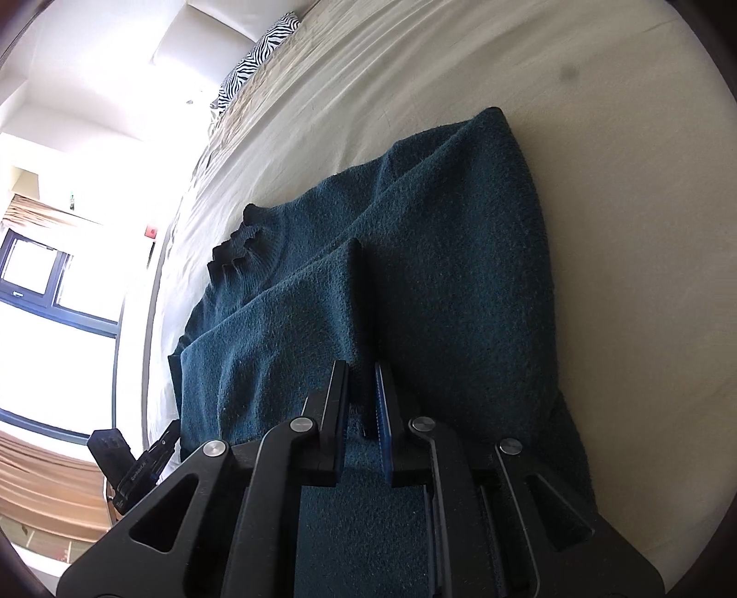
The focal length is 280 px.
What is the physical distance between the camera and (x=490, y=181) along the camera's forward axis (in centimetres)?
11.7

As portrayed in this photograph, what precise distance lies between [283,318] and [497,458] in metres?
0.16

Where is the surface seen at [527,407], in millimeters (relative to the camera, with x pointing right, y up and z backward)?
(62, -41, -87)

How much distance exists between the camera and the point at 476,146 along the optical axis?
12.3cm

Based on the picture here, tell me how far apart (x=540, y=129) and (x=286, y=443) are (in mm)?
184

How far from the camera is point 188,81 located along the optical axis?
1.11 m

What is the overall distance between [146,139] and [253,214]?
7.487 feet

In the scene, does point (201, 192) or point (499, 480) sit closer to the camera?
point (499, 480)

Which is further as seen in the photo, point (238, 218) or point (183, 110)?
point (183, 110)

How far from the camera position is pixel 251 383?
0.670ft

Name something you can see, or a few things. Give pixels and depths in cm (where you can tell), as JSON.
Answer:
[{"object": "window", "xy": [42, 276]}, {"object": "sweater", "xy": [438, 239], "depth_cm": 13.1}]

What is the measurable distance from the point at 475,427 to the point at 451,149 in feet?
0.45

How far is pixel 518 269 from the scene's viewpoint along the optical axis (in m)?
0.10

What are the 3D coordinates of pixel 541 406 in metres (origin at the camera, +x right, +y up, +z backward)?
(0.066, -0.041, -0.083)

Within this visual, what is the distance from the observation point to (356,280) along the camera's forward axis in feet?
0.49

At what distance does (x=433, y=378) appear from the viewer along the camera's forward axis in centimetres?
11.7

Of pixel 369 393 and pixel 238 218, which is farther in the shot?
pixel 238 218

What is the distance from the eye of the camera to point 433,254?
132 millimetres
